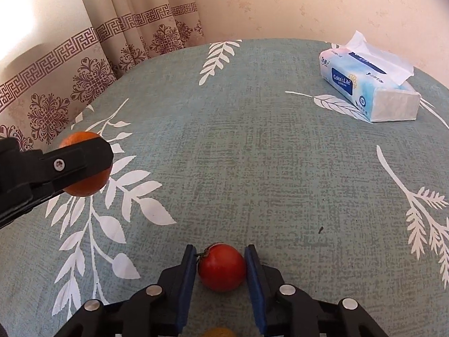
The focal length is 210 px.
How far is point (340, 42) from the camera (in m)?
0.614
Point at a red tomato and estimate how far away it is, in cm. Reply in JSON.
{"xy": [221, 271], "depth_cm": 10.7}
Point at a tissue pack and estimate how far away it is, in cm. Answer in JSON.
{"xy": [369, 86], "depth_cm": 14.4}
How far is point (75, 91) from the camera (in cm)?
36.2
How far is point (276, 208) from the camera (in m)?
0.140
